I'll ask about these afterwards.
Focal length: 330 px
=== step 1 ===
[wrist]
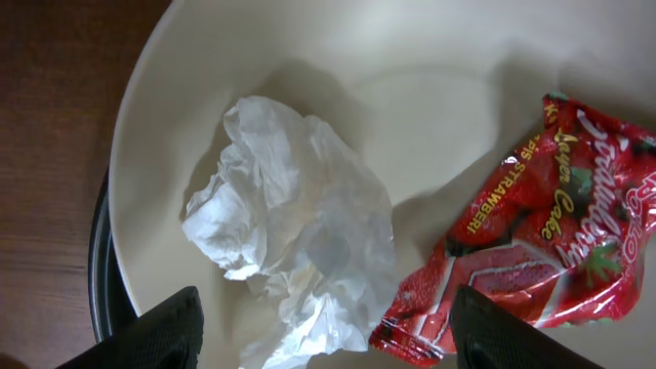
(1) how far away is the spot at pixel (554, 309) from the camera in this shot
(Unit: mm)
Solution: 110
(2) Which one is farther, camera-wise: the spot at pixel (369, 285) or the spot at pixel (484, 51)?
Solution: spot at pixel (484, 51)
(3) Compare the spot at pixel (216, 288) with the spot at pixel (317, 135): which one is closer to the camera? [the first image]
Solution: spot at pixel (317, 135)
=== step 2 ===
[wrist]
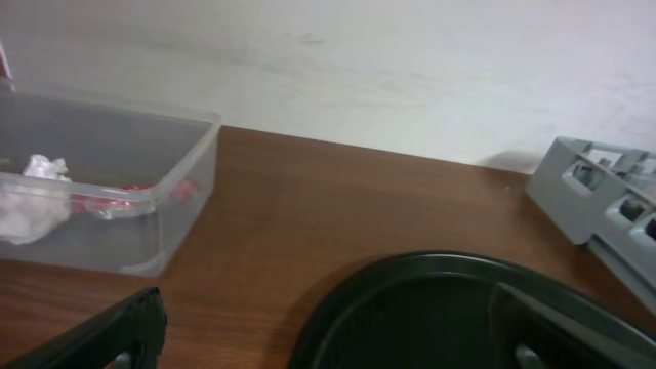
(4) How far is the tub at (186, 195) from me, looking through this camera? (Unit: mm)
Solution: 311
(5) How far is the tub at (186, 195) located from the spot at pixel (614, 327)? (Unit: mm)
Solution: 430
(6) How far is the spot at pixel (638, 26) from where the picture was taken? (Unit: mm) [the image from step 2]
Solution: 515
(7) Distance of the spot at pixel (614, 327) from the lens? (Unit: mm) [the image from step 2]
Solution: 319
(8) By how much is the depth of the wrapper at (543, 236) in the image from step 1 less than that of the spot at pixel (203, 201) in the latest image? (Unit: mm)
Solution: 270
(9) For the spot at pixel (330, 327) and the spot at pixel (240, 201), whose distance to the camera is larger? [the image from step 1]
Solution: spot at pixel (240, 201)
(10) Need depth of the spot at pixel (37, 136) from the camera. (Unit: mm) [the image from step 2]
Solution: 401
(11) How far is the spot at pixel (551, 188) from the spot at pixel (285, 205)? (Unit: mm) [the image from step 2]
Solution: 419
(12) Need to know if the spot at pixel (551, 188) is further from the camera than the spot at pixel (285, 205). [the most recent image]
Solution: yes
